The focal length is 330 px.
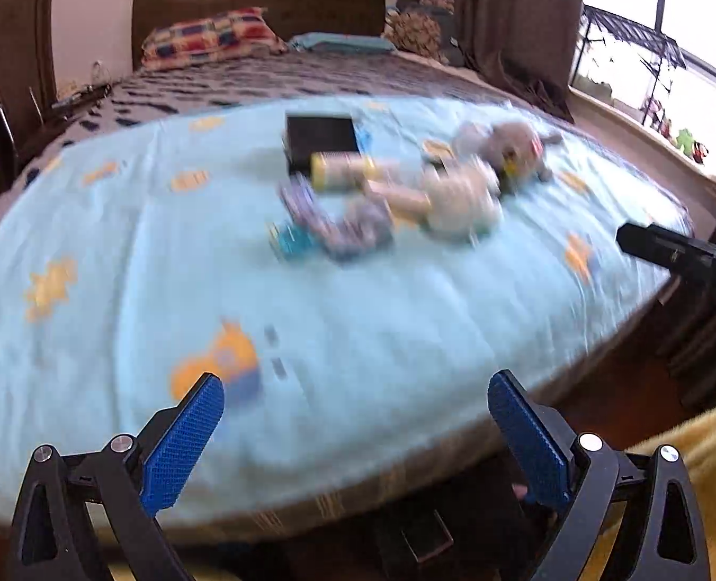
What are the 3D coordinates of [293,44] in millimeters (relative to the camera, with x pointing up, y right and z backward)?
(1255, -330, -1298)

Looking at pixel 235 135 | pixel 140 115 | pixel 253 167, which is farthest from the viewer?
pixel 140 115

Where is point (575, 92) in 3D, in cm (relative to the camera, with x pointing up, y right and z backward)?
(82.4, 91.5, -95.2)

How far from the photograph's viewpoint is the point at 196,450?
8.2 centimetres

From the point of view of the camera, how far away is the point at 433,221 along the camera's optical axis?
0.766 ft

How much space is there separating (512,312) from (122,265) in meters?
0.278

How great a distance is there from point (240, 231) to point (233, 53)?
1.376 m

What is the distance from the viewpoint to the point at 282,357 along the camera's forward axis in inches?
6.38

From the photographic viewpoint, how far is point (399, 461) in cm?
16.3

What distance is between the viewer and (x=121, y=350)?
0.149 m

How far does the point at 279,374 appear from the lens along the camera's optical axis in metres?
0.156

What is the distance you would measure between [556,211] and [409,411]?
26.7cm

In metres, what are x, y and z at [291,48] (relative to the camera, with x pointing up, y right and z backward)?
(1.221, -0.340, -1.295)

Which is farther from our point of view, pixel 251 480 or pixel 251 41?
pixel 251 41

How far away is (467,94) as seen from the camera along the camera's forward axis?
794mm

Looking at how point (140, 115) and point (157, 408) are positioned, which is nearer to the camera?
point (157, 408)

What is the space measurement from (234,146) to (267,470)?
35.7 centimetres

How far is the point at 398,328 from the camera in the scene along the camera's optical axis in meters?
0.183

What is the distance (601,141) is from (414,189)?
1265 millimetres

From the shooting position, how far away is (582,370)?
243 mm

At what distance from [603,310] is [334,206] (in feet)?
0.849

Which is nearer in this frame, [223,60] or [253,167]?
[253,167]

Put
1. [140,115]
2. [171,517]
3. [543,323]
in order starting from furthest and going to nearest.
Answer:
[140,115] > [543,323] > [171,517]
